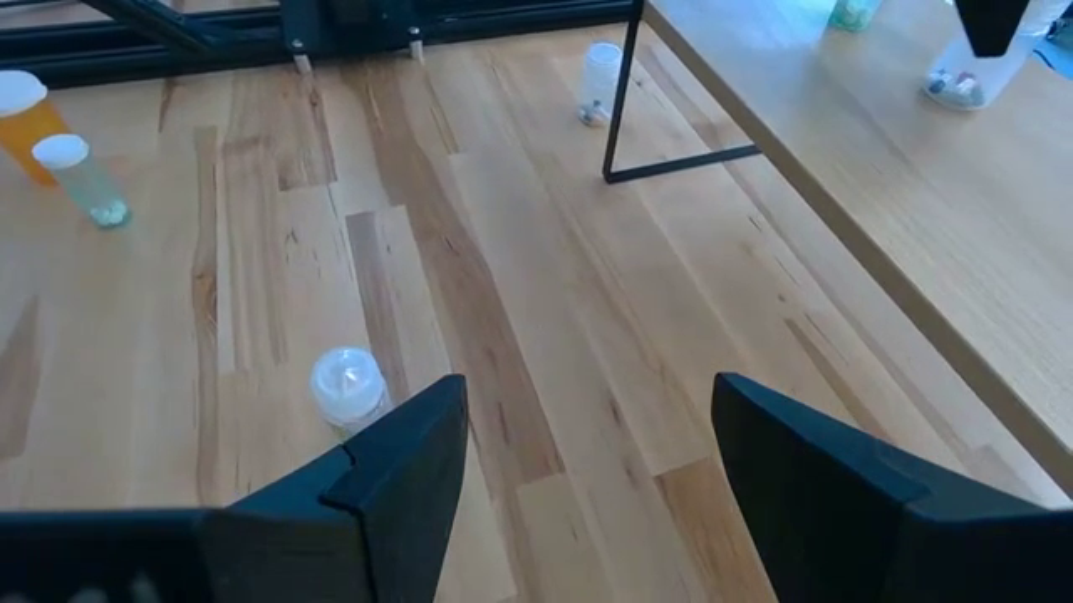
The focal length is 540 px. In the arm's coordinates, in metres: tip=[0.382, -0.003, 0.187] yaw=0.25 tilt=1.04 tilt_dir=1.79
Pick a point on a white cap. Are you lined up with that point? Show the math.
White cap: pixel (61, 151)
Where the gripper would land if lowered vertically: (550, 594)
Gap right in the picture: about -0.313 m
Gap up in the picture: about 0.235 m
Picture right, in the arm's axes = (cos(yaw), sin(yaw)) = (cos(0.25), sin(0.25)) = (0.969, 0.247)
Picture up, in the arm's axes = (-sin(yaw), cos(yaw)) = (-0.247, 0.969)
Move = gap right * picture right + gap up * picture up = -0.313 * (0.969, 0.247) + 0.235 * (-0.247, 0.969) = (-0.361, 0.150) m
Target = tip + move = (0.382, -0.003) + (-0.361, 0.150) = (0.021, 0.147) m
Length of the move = sqrt((-0.361)^2 + 0.150^2) = 0.391 m
Lined up (within 0.02 m)? 0.391 >= 0.02, so no
